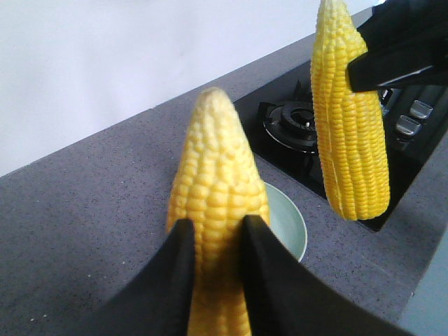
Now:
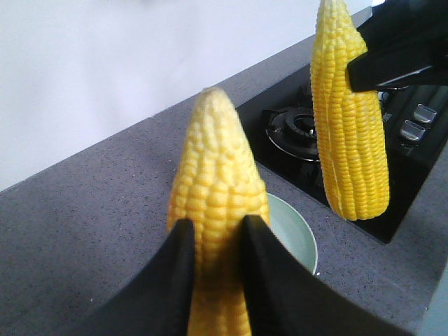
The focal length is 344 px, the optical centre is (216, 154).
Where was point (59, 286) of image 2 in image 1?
[58, 263]
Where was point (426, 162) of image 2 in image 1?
[420, 156]
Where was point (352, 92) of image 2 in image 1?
moved
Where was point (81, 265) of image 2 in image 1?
[80, 244]
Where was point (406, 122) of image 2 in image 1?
[401, 117]
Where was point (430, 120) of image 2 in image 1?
[426, 116]
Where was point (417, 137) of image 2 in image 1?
[412, 132]
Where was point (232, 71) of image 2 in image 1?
[232, 66]
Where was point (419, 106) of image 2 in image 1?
[416, 101]
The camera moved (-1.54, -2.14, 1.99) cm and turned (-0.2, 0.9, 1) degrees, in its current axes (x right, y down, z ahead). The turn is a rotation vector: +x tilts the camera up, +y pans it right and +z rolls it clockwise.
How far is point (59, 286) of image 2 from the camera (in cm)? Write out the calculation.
In image 1: (58, 263)
Lens distortion: small
Without the rotation = (58, 263) rotated by (0.2, -0.9, -1) degrees = (54, 265)
Parallax in y = 265 - 286 = -21 px
Pixels from centre = 265 - 154 = 111 px
Depth = (focal length · move down - pixels from centre · move ahead) / parallax = (344 · (-2.14) - 111 · 1.99) / (-21) = (-736.16 - 220.89) / (-21) = -957.05 / (-21) = 45.6 cm
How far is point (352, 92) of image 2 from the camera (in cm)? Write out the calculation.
In image 1: it moved, so can't triangulate
Depth ≈ 26.1 cm
